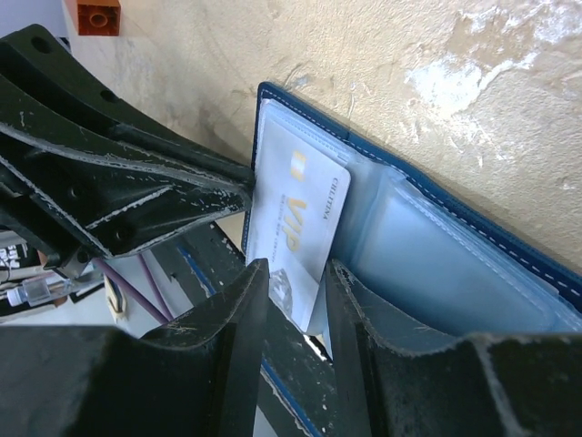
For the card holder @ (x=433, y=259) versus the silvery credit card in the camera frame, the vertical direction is down.
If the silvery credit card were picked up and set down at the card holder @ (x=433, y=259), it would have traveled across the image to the right.
